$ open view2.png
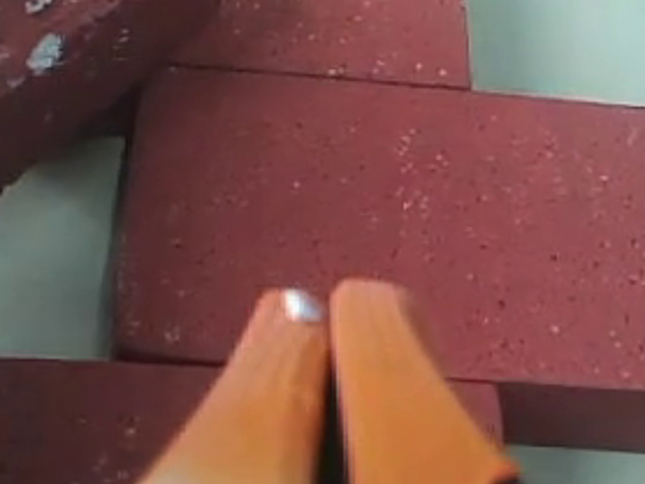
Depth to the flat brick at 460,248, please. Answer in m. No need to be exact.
Approximately 0.40 m.
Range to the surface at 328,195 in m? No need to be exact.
Approximately 0.41 m.
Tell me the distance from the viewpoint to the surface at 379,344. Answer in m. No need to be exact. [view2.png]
Approximately 0.10 m.
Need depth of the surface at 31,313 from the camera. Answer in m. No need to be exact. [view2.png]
Approximately 0.43 m.
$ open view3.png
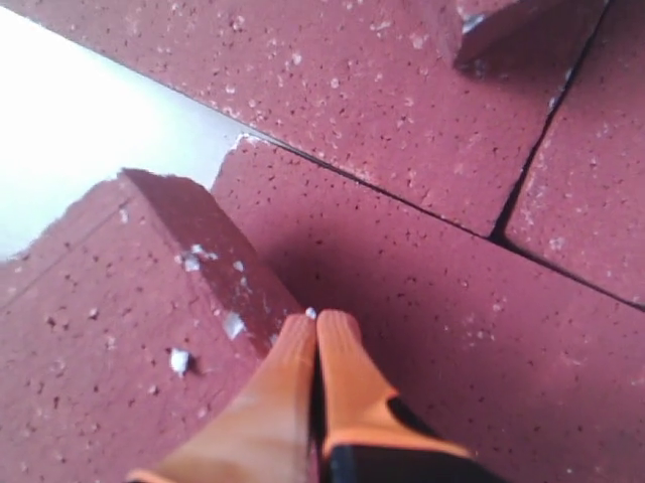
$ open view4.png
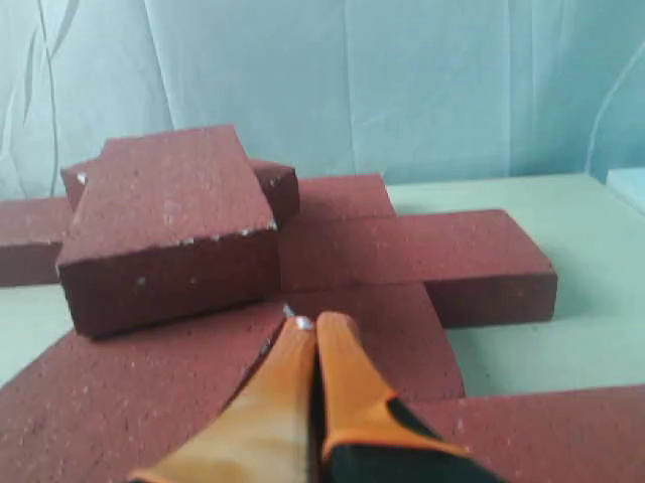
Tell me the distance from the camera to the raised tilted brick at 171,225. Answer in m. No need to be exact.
Approximately 0.30 m.
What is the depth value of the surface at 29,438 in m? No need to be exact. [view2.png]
Approximately 0.35 m.
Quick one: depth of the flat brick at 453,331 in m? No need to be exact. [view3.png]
Approximately 0.20 m.
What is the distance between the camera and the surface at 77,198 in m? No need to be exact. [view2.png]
Approximately 0.45 m.
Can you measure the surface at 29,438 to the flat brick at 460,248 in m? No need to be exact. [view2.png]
Approximately 0.15 m.
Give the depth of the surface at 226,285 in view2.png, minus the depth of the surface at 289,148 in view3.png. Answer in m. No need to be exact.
0.17 m.
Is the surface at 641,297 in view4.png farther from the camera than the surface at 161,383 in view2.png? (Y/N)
Y.
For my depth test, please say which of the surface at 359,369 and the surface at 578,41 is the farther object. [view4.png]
The surface at 578,41.
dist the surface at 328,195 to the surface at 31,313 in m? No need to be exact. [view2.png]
Approximately 0.12 m.
